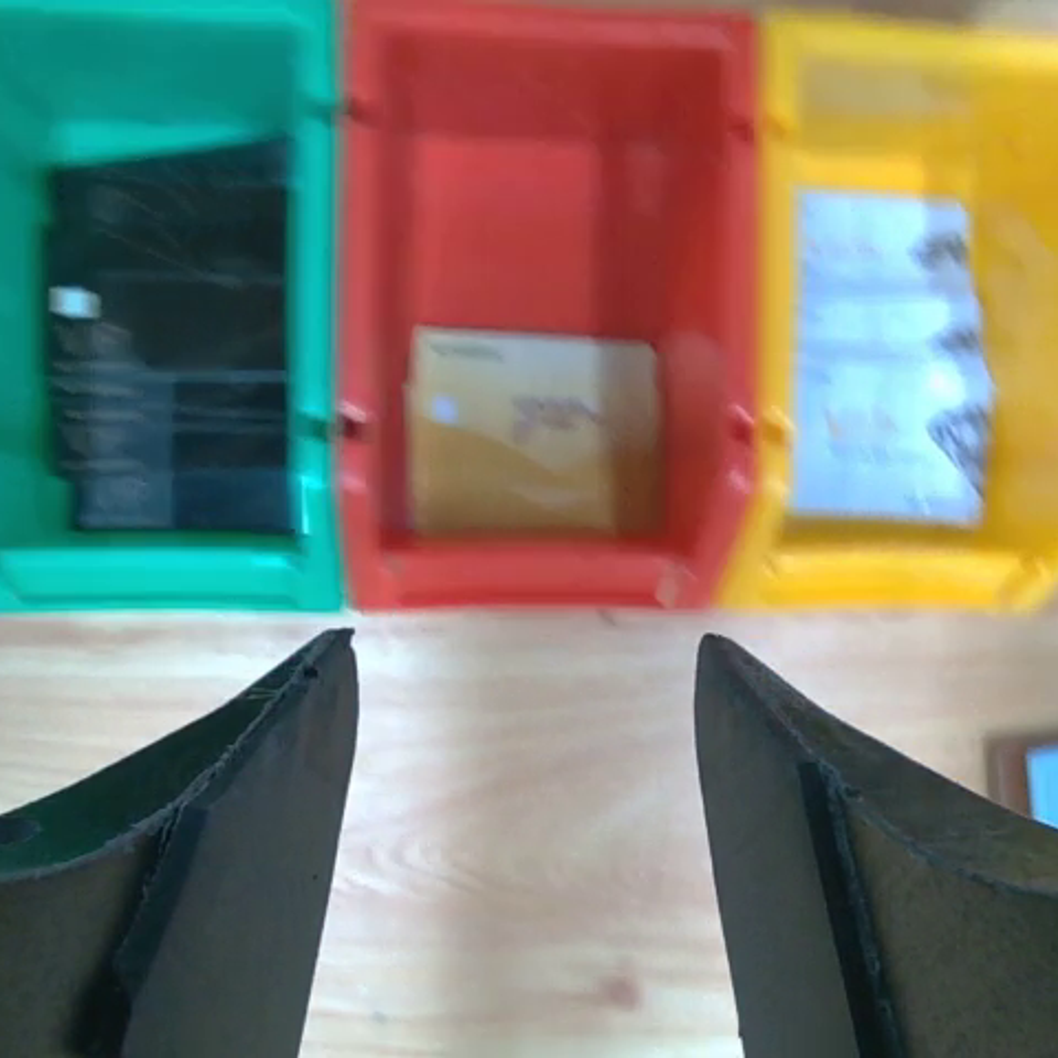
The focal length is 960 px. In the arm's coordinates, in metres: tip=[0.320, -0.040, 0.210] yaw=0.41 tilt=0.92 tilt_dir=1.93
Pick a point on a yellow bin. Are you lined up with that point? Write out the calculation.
Yellow bin: pixel (973, 120)
Going straight down, the gripper lands at: (491, 607)
Error right in the image ≈ 0.157 m
Error up in the image ≈ 0.163 m
Image right, in the arm's axes = (cos(yaw), sin(yaw)) = (cos(0.41), sin(0.41)) = (0.917, 0.399)
Image up, in the arm's axes = (-sin(yaw), cos(yaw)) = (-0.399, 0.917)
Move = error right × image right + error up × image up = 0.157 × (0.917, 0.399) + 0.163 × (-0.399, 0.917) = (0.079, 0.212) m
Goal = tip + move = (0.320, -0.040) + (0.079, 0.212) = (0.399, 0.172) m
Distance to move = √(0.079² + 0.212²) = 0.226 m
Lined up (within 0.02 m)? 0.226 ≥ 0.02, so no
